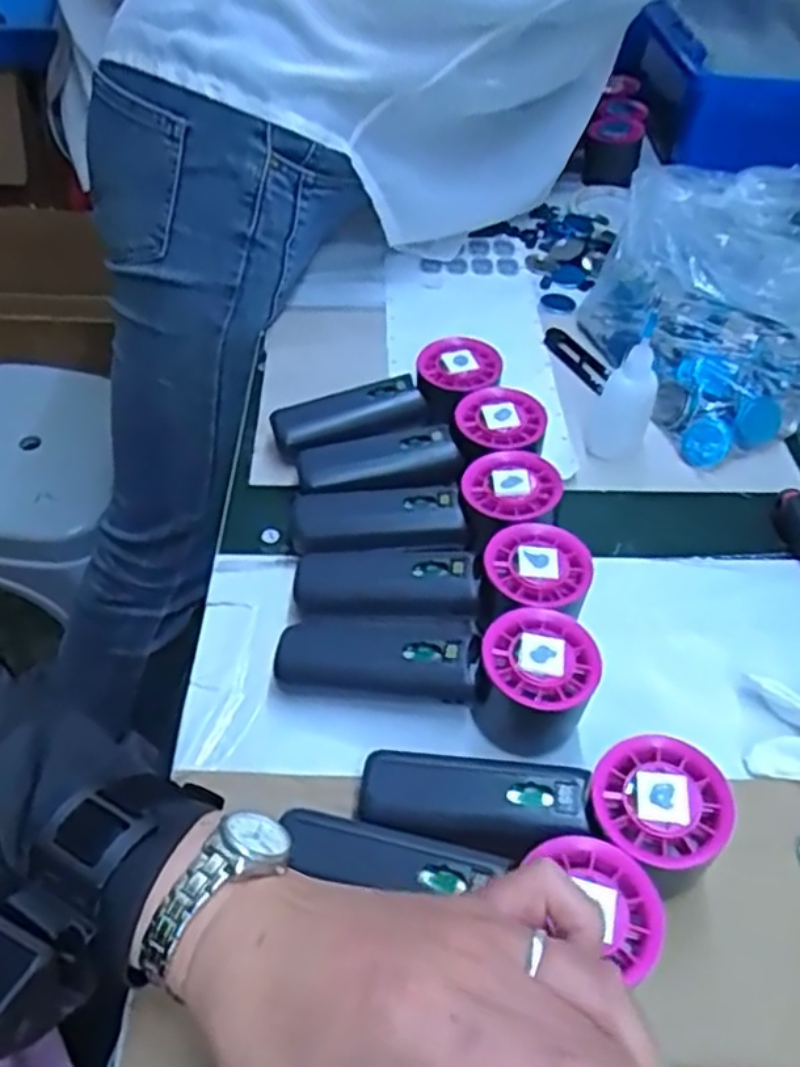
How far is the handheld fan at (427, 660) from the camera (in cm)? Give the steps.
Edges: (287, 629), (581, 717)
True span ~ 15.6 cm
Span in the image = sqrt((581 - 287)**2 + (717 - 629)**2) = 307 px
Focal length ~ 810 px
Distance from the camera = focal length * true span / span in the image = 810 * 15.6 / 307 = 41.2 cm
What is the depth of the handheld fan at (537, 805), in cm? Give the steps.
Edges: (368, 756), (727, 845)
True span ~ 16.3 cm
Span in the image = sqrt((727 - 368)**2 + (845 - 756)**2) = 370 px
Distance from the camera = focal length * true span / span in the image = 810 * 16.3 / 370 = 35.7 cm
